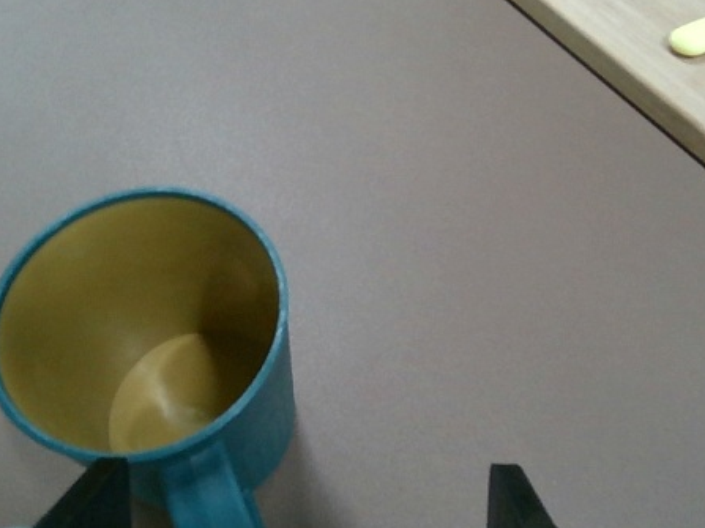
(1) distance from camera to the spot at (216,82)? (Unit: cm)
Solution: It's 35.0 centimetres away.
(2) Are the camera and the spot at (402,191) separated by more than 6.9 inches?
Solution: yes
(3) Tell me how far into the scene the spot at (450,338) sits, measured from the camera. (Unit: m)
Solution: Roughly 0.270 metres.
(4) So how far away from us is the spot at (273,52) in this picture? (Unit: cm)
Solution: About 36.5 centimetres from the camera.
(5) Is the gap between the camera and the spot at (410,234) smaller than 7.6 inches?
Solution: no
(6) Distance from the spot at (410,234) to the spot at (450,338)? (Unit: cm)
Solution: It's about 5.7 centimetres.
